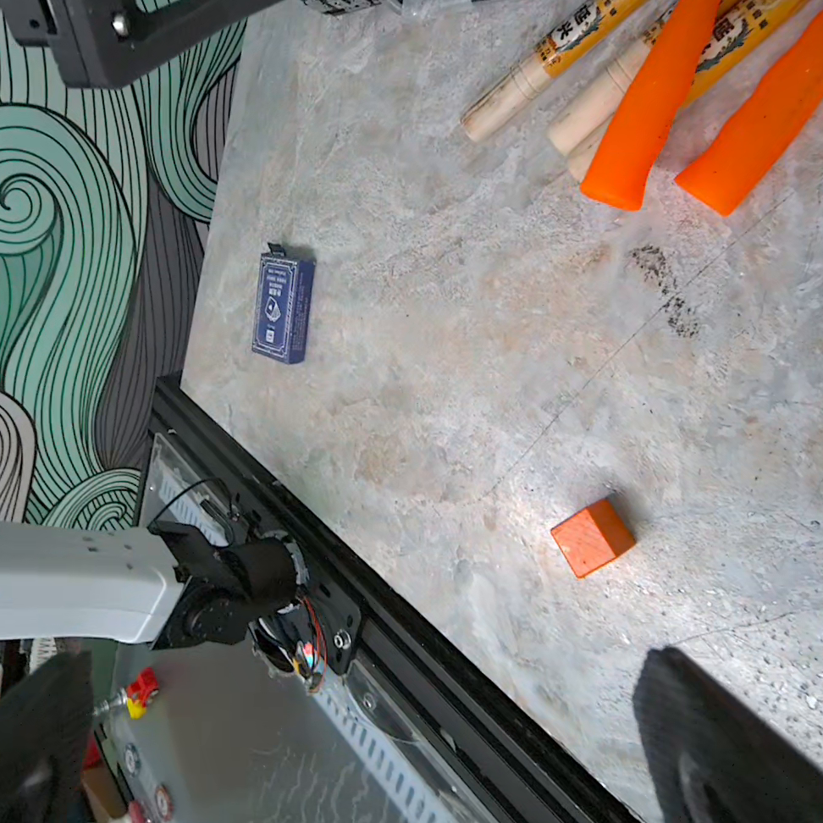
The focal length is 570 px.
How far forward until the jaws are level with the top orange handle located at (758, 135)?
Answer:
About 22.9 centimeters
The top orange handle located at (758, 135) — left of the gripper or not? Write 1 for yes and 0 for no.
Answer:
0
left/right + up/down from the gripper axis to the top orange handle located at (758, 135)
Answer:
Right 19.2 centimeters, up 5.4 centimeters
